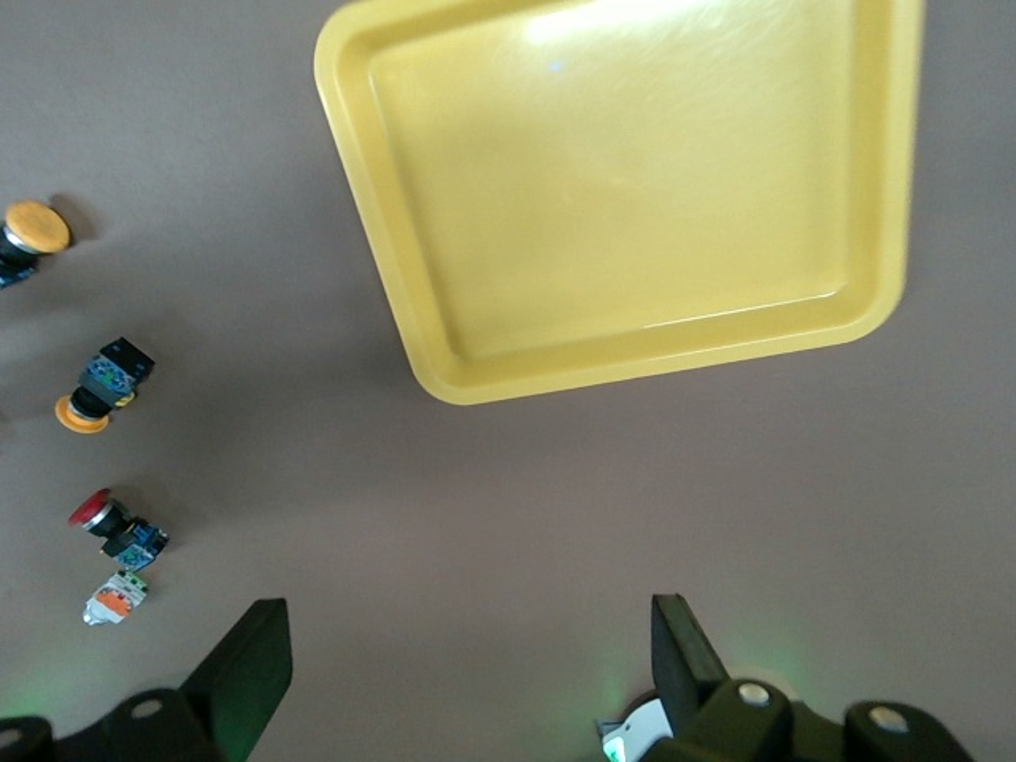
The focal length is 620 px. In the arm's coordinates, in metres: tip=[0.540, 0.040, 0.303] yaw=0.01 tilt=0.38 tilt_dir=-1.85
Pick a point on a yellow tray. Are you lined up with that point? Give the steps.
Yellow tray: pixel (608, 189)
Spot straight below the gripper: (539, 268)
Offset right in the image: about 0.045 m
Offset up in the image: about 0.054 m
Image right, in the arm's axes = (cos(yaw), sin(yaw)) = (cos(0.01), sin(0.01)) = (1.000, 0.010)
Image up, in the arm's axes = (-sin(yaw), cos(yaw)) = (-0.010, 1.000)
Move = offset right * image right + offset up * image up = 0.045 * (1.000, 0.010) + 0.054 * (-0.010, 1.000) = (0.044, 0.054) m
Goal = tip + move = (0.540, 0.040) + (0.044, 0.054) = (0.584, 0.094) m
Length of the move = sqrt(0.044^2 + 0.054^2) = 0.070 m
Lined up (within 0.02 m)? 0.070 >= 0.02, so no
